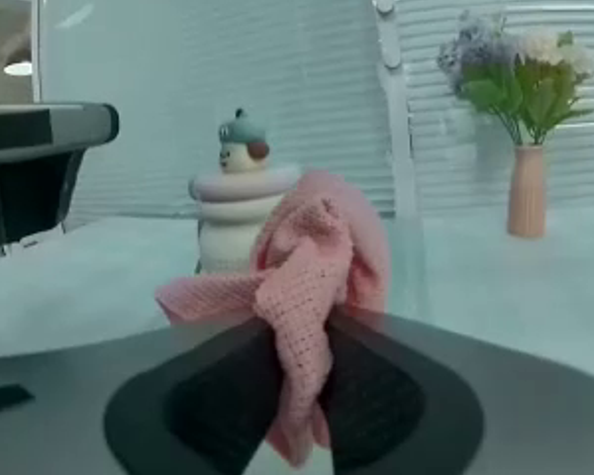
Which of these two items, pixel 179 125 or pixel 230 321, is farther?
pixel 179 125

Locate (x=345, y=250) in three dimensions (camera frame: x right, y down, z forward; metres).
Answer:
(0.018, 0.005, 0.111)

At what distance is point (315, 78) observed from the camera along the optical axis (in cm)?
50.0

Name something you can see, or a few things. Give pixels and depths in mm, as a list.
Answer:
- container [238, 202]: 157 mm
- cloth [309, 244]: 111 mm

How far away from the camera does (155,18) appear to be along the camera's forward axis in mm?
547

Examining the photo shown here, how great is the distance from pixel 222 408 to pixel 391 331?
54 millimetres

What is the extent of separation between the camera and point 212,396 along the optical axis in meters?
0.077

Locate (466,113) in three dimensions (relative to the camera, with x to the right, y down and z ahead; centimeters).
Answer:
(29.4, -19.9, 43.8)

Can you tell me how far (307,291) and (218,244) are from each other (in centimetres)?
8.0

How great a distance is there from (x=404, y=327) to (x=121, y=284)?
17.01 inches

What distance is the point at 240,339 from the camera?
90mm

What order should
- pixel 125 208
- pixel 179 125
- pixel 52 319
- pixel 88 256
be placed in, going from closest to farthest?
pixel 52 319 < pixel 88 256 < pixel 179 125 < pixel 125 208

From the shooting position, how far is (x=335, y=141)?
537mm

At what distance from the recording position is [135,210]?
0.784m

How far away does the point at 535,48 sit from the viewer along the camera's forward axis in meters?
0.262

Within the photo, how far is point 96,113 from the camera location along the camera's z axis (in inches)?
5.63

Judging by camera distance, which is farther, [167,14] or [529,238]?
[167,14]

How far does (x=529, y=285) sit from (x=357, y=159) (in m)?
0.355
